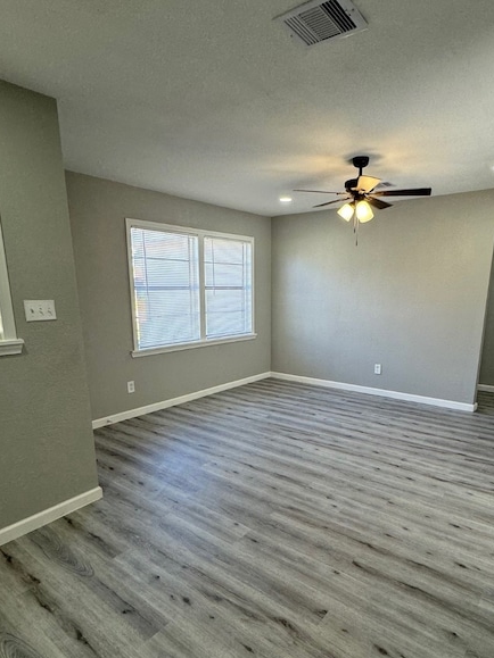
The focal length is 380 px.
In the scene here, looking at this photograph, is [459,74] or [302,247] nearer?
[459,74]

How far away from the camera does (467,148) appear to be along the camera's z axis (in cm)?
303

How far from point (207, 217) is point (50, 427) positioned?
3.53 meters

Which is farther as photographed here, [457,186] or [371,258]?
[371,258]

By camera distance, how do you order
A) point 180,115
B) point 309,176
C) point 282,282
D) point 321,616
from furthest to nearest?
point 282,282 > point 309,176 > point 180,115 > point 321,616

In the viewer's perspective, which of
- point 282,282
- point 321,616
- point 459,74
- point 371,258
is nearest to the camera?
point 321,616

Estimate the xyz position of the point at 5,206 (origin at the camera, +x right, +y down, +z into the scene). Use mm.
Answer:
(-1314, -646, 2323)

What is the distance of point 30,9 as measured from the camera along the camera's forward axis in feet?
5.94

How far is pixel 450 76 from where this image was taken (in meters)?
2.07

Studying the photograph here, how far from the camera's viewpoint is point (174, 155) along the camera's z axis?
3461mm

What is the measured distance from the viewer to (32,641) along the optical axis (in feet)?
5.21

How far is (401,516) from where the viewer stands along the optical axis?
7.75 ft

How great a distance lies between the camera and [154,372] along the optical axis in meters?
4.79

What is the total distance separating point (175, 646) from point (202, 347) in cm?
395

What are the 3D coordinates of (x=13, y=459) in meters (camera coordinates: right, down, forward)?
(-1.41, 0.82, 2.35)

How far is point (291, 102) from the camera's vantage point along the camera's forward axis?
8.00 ft

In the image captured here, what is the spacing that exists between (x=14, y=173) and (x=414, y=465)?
138 inches

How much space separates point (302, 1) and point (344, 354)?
446cm

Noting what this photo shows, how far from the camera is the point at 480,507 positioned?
2.42 m

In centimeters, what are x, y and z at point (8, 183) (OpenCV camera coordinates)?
(-129, -77, 234)

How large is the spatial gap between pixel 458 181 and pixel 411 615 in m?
4.00

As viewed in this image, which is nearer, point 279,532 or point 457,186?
point 279,532

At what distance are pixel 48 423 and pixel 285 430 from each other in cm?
232
